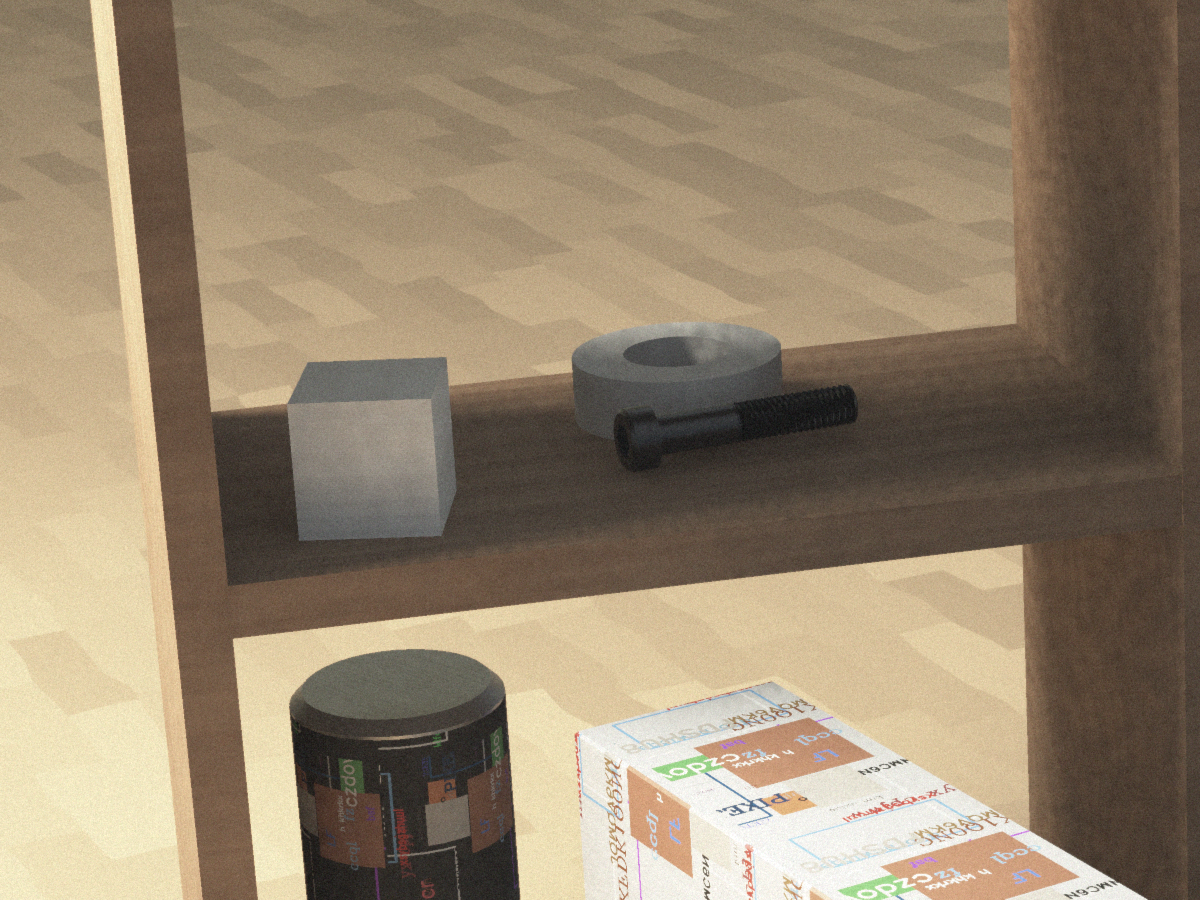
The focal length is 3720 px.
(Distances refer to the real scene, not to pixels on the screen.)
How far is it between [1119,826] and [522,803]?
1.026ft

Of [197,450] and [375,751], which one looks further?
[375,751]

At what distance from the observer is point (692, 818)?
3.059 feet

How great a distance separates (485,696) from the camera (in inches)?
44.25

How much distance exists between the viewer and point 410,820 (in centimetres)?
111.4

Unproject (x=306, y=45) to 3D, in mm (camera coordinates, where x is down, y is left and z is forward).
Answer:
(-300, 217, 2760)

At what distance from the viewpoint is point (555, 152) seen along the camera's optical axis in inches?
93.91

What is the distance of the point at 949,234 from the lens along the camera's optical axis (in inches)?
83.99

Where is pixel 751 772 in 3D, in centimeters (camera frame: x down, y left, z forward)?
(8.2, -3.9, 95.1)

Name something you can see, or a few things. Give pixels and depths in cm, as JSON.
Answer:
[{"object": "bolt", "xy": [726, 424], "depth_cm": 107.0}]

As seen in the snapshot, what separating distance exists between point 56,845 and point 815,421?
42.6 cm

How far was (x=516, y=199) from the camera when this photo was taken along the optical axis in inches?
89.50

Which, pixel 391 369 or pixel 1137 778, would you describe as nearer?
pixel 391 369

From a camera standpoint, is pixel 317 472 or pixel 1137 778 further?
pixel 1137 778

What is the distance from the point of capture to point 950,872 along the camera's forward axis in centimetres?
88.6

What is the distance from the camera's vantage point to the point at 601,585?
1.017 metres

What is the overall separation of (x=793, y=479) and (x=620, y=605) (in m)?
0.535

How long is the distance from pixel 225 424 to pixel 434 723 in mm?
114
